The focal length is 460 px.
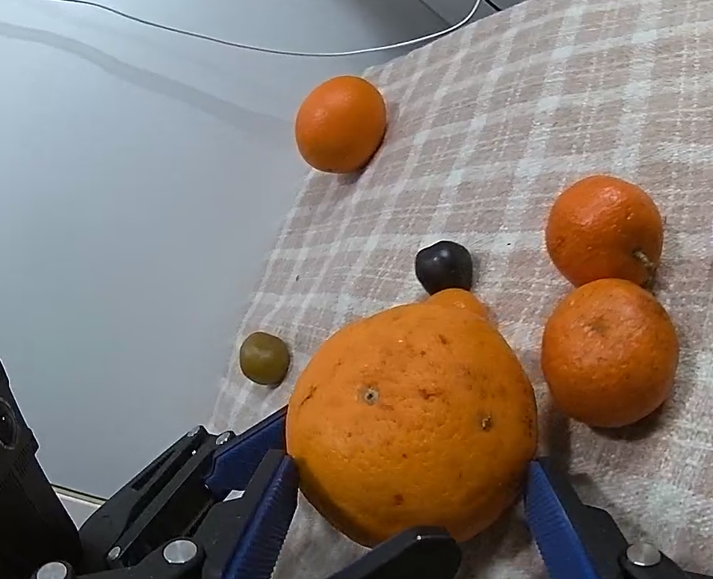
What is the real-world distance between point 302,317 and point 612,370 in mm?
221

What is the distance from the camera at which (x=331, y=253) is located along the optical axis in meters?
0.31

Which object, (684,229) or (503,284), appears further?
(503,284)

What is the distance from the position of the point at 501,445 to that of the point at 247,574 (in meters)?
0.06

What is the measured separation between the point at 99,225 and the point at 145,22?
0.611 ft

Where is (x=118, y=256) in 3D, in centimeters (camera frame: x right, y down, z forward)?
(-19.6, -3.2, 34.4)

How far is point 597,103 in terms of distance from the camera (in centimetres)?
17.0

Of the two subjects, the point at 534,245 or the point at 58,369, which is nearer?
the point at 534,245

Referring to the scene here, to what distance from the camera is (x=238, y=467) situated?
0.500ft

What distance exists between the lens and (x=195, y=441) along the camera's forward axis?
171 mm

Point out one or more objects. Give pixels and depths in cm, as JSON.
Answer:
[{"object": "green-yellow fruit", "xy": [264, 358], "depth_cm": 27.9}, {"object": "big orange", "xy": [414, 423], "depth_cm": 10.1}]

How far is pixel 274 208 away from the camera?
0.41m

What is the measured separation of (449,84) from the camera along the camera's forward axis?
27.9cm

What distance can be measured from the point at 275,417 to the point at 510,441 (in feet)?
0.29

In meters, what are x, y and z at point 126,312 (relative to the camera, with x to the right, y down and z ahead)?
(-0.191, 0.014, 0.349)

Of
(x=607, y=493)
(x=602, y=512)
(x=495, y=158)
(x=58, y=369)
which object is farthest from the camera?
(x=58, y=369)

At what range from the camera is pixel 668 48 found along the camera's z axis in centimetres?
14.7

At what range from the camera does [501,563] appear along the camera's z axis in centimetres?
11.8
